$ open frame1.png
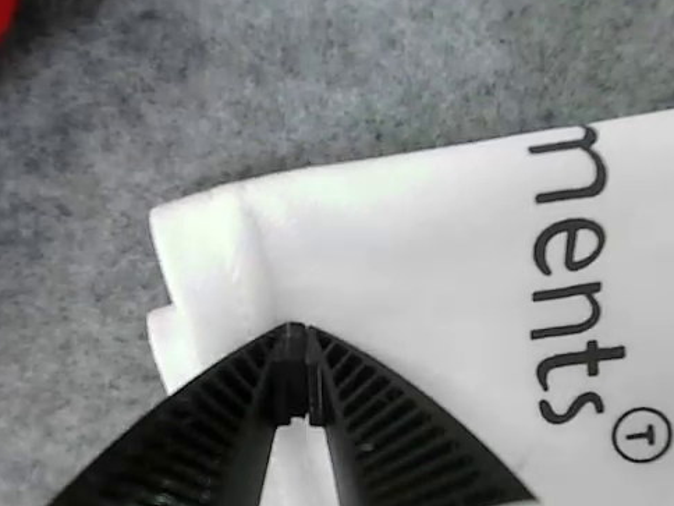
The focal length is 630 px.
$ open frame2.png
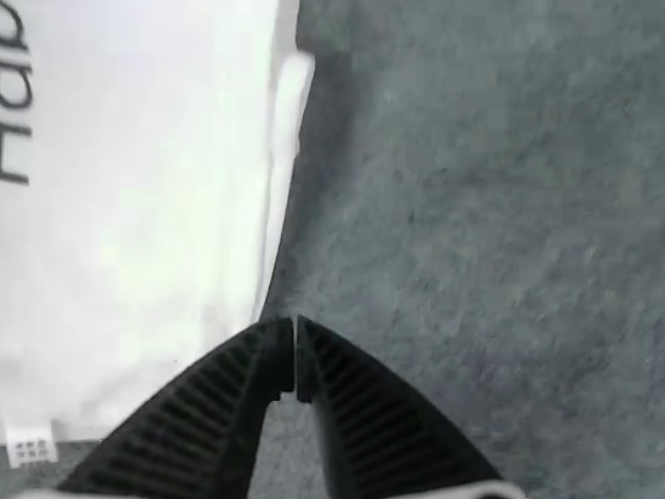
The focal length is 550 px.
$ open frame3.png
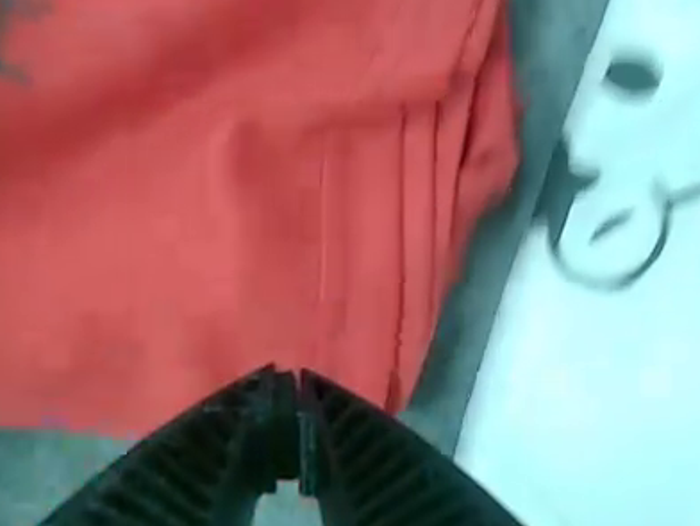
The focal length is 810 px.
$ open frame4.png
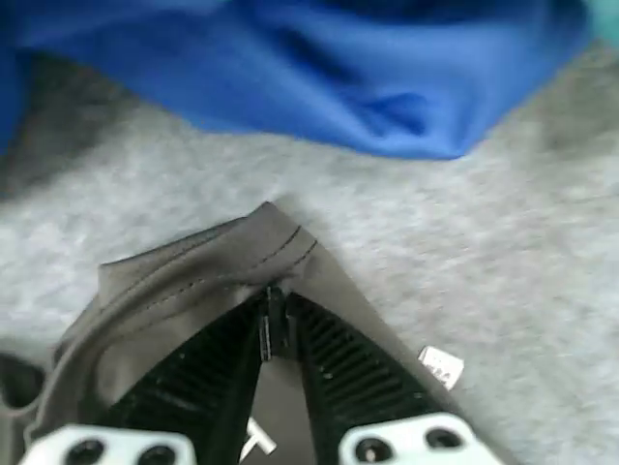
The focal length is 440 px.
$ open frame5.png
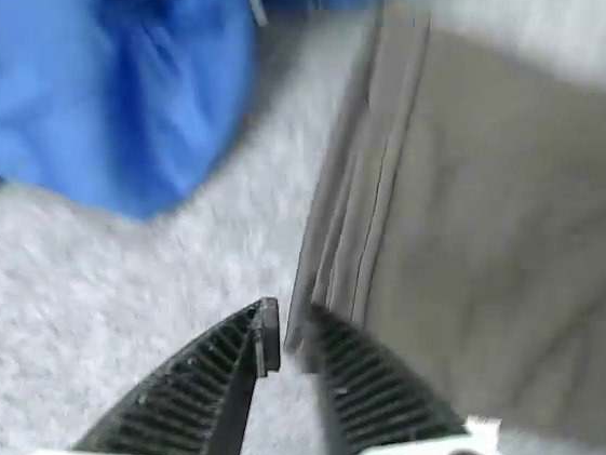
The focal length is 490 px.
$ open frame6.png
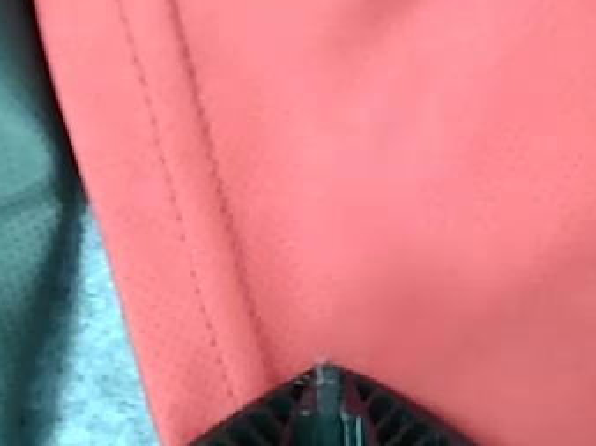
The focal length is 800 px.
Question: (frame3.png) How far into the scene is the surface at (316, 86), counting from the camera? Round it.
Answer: around 17 cm

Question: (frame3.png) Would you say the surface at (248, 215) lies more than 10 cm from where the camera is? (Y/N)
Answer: Y

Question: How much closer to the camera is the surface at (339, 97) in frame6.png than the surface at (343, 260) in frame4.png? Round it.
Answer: 2 cm

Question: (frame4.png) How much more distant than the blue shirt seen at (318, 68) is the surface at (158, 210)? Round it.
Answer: around 4 cm

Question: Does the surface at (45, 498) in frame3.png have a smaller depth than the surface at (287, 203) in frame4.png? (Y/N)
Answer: N

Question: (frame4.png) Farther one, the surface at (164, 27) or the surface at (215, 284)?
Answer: the surface at (215, 284)

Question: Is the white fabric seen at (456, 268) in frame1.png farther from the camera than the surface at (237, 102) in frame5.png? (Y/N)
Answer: N

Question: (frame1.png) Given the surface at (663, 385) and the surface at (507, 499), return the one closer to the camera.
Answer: the surface at (507, 499)

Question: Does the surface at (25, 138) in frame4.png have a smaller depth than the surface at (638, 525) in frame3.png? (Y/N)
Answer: Y

